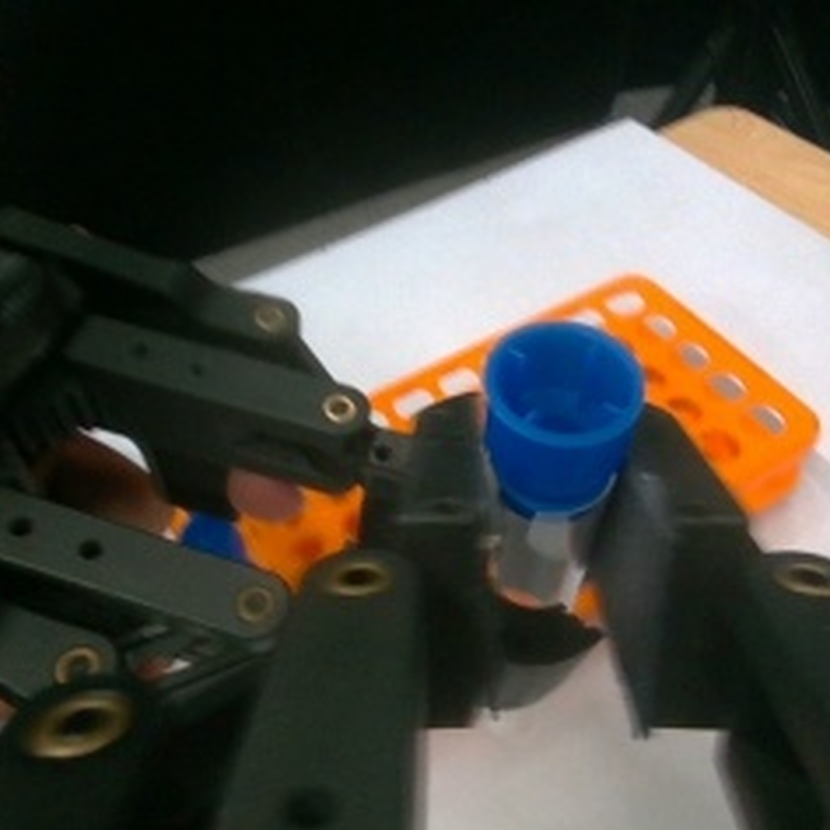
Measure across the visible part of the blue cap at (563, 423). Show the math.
Actual span ≈ 2.2 cm
Edge pixels: (563, 323), (563, 513)
Span in pixels = 513 - 323 = 190 px
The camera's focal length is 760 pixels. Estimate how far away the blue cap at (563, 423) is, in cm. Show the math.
Distance from the camera = focal length · actual span / span in pixels = 760 · 2.2 / 190 = 8.8 cm
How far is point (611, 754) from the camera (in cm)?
27.3
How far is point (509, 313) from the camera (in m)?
0.435
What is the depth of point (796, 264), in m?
0.434
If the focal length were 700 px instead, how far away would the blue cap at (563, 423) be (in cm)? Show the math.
Distance from the camera = focal length · actual span / span in pixels = 700 · 2.2 / 190 = 8.1 cm
